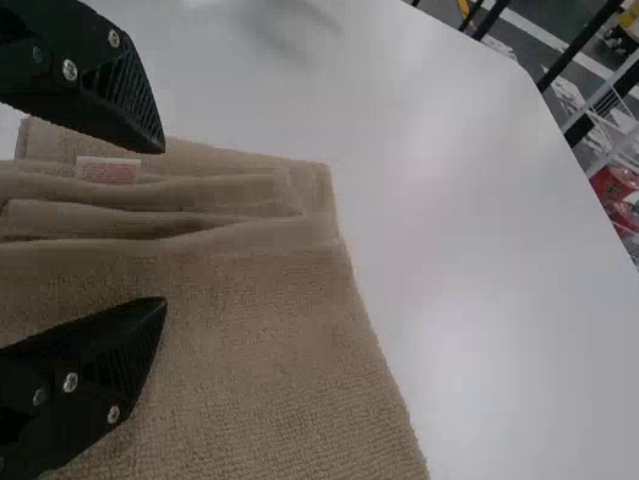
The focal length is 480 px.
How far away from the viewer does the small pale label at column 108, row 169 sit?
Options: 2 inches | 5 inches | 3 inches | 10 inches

10 inches

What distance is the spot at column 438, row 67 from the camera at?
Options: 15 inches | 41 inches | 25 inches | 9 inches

25 inches

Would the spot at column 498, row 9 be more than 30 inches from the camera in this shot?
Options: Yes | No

Yes

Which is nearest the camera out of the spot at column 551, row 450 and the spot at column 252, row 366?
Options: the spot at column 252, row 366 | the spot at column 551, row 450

the spot at column 252, row 366

